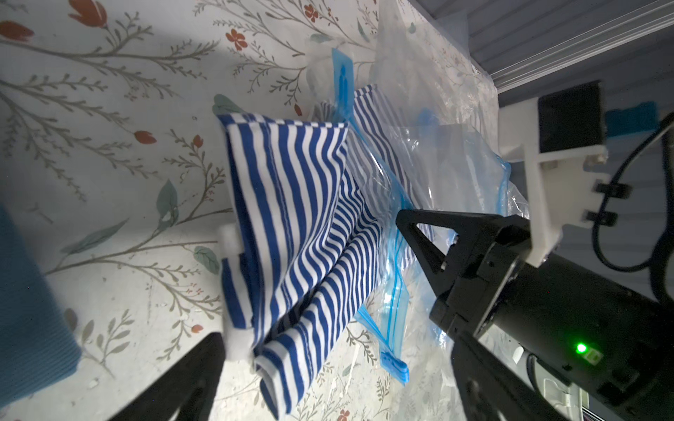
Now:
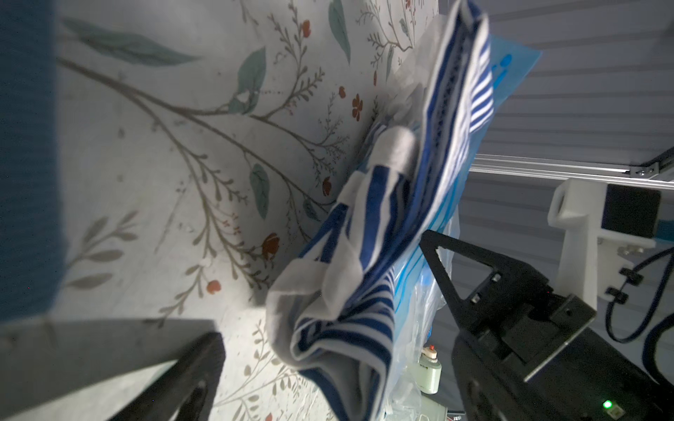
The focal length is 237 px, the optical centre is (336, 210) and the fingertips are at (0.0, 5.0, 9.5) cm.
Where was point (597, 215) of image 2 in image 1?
[533, 141]
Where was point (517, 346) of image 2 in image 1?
[457, 308]
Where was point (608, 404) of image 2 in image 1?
[582, 348]
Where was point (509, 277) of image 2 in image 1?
[468, 236]
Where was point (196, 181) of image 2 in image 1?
[156, 279]
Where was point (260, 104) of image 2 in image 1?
[181, 212]
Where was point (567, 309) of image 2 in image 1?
[488, 262]
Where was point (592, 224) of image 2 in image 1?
[528, 154]
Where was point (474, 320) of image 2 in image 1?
[446, 287]
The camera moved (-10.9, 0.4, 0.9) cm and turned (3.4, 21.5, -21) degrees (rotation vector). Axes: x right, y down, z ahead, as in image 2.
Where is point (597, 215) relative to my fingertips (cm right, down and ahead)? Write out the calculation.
In image 1: (533, 141)
Lens distortion: small
Corrected for the turn = (533, 141) rotated by (-3.4, -21.5, 21) degrees = (421, 213)
Shift in x = 421 - 597 = -176 px
Pixels from centre = 421 - 336 = 85 px
Depth = (focal length * move right - pixels from centre * move ahead) / shift = (237 * (-10.9) - 85 * 0.9) / (-176) = (-2583.3 - 76.5) / (-176) = -2659.8 / (-176) = 15.1 cm
Right of the camera = (x - centre x) * depth / focal length = (597 - 336) * 15.1 / 237 = 16.6 cm
Down from the camera = (y - centre y) * depth / focal length = (215 - 210) * 15.1 / 237 = 0.3 cm
Offset = (right, down, depth) - fingertips = (16.6, 0.3, 15.1) - (0.0, 5.0, 9.5) = (16.6, -4.7, 5.6) cm
Between the fingers? no
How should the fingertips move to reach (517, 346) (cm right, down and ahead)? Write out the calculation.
In image 1: (457, 308)
Lens distortion: small
Corrected for the turn = (457, 308) rotated by (-3.4, -21.5, 21) degrees = (321, 336)
Shift in x = 321 - 517 = -196 px
Pixels from centre = 321 - 336 = -15 px
Depth = (focal length * move right - pixels from centre * move ahead) / shift = (237 * (-10.9) - (-15) * 0.9) / (-196) = (-2583.3 - (-13.5)) / (-196) = -2569.8 / (-196) = 13.1 cm
Right of the camera ≈ 10.0 cm
Down from the camera ≈ 7.1 cm
Offset = (right, down, depth) - fingertips = (10.0, 7.1, 13.1) - (0.0, 5.0, 9.5) = (10.0, 2.1, 3.6) cm
Between the fingers? no
